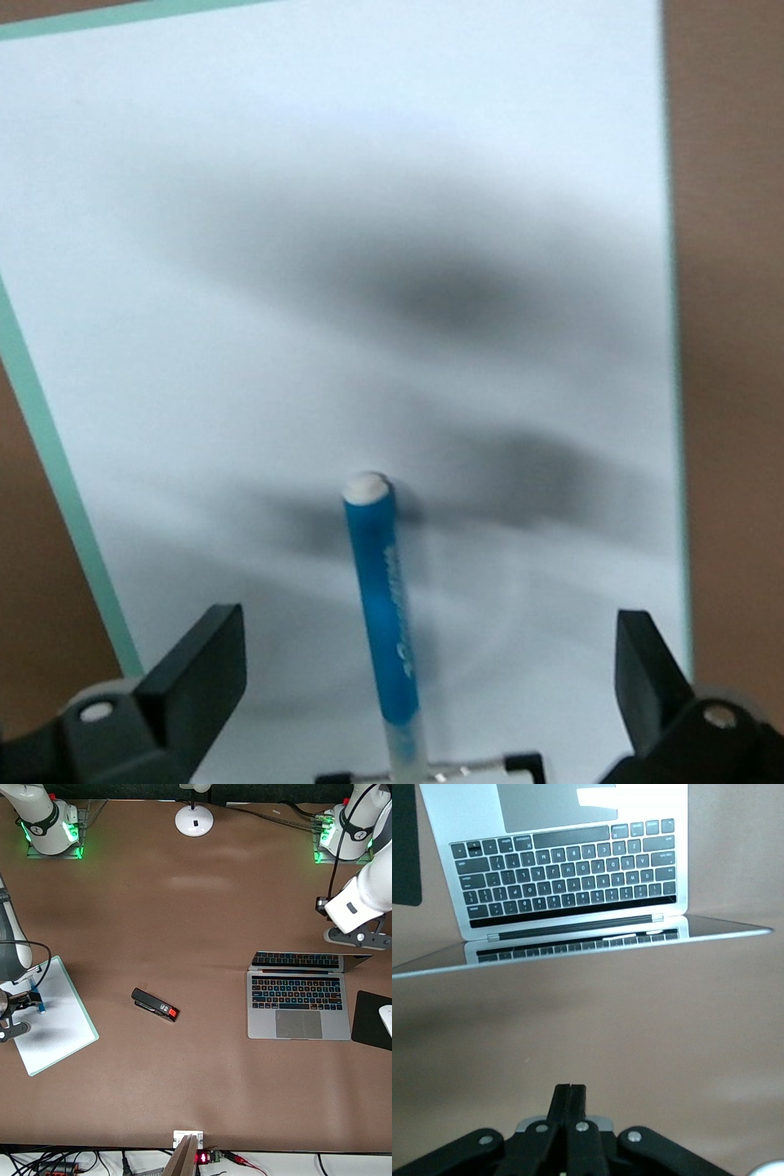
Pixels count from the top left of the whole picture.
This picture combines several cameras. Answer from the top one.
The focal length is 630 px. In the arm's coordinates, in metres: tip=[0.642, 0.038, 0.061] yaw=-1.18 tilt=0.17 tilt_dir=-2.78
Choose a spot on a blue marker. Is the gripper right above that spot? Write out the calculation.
Blue marker: pixel (378, 606)
Where the gripper would land: (445, 511)
Gap right in the image ≈ -0.024 m
Gap up in the image ≈ -0.030 m
Image right, in the arm's axes = (cos(yaw), sin(yaw)) = (cos(-1.18), sin(-1.18)) = (0.381, -0.925)
Image up, in the arm's axes = (-sin(yaw), cos(yaw)) = (0.925, 0.381)
Move = gap right × image right + gap up × image up = -0.024 × (0.381, -0.925) + (-0.030) × (0.925, 0.381) = (-0.037, 0.011) m
Target = tip + move = (0.642, 0.038) + (-0.037, 0.011) = (0.605, 0.049) m
Length of the move = √((-0.037)² + 0.011²) = 0.039 m
Lined up (within 0.02 m)? 0.039 ≥ 0.02, so no
